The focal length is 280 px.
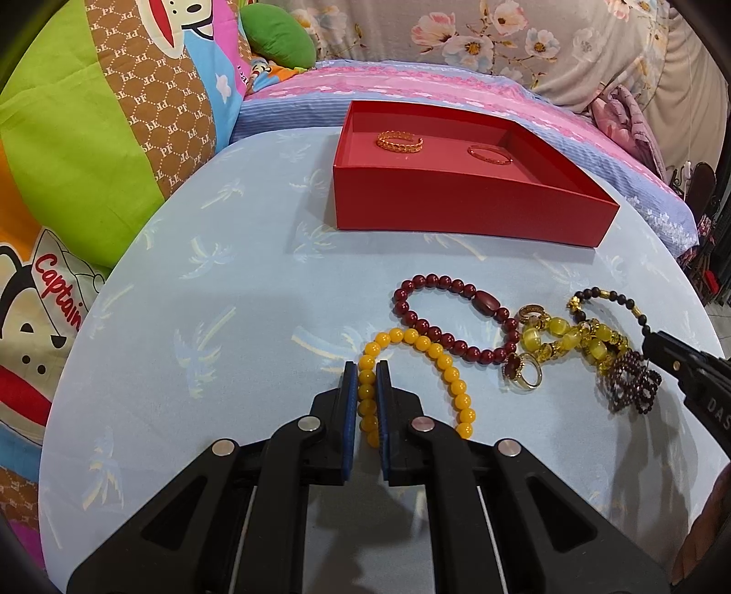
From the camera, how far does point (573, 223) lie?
0.176 metres

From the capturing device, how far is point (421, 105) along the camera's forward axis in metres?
0.309

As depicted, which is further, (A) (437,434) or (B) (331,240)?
(B) (331,240)

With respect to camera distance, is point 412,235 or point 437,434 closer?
point 437,434

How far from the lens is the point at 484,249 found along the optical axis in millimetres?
186

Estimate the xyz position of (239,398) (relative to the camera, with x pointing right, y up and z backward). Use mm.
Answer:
(-60, -48, -117)

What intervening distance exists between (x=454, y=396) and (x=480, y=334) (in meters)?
0.040

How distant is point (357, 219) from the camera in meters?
0.186

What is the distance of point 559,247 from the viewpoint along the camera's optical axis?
7.62 inches

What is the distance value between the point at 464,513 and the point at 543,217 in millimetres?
205

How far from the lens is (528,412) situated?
114 mm

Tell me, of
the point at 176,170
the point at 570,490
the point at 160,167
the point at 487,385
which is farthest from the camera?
the point at 176,170

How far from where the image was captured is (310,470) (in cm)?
6.1

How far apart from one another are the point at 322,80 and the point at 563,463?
0.761 metres

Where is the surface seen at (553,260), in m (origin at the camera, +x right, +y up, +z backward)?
(0.147, 0.028, -0.183)

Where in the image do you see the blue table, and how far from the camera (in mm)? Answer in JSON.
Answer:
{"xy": [219, 292], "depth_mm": 157}

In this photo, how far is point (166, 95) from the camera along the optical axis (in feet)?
0.663

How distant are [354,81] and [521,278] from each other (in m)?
0.599

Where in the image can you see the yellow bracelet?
(450, 389)
